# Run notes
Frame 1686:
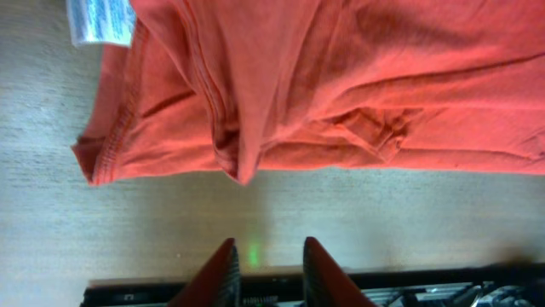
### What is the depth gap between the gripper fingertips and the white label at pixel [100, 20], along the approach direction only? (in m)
around 0.065 metres

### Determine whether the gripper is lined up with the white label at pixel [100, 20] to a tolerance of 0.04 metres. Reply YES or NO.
NO

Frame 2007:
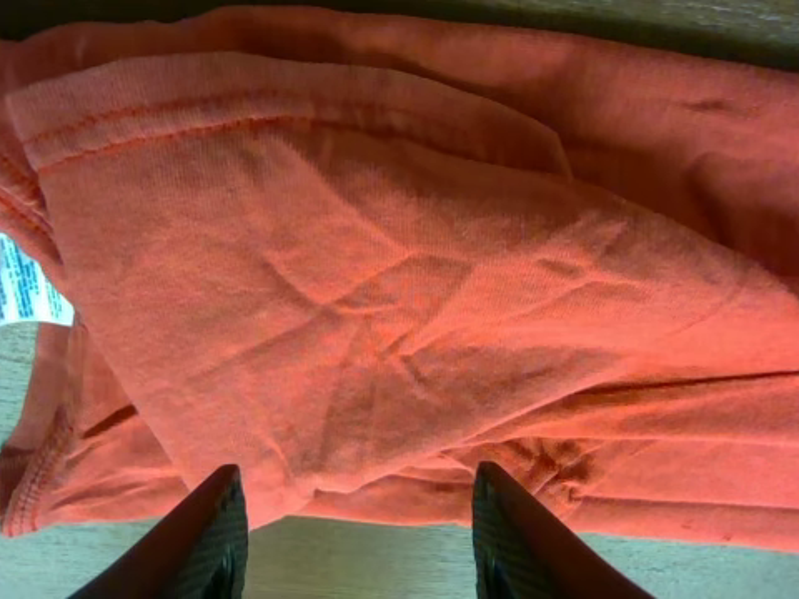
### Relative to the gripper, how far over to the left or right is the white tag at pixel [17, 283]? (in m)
left: 0.097 metres

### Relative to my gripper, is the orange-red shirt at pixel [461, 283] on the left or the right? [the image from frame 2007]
right

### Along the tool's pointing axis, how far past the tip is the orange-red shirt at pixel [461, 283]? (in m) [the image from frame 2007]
around 0.038 metres

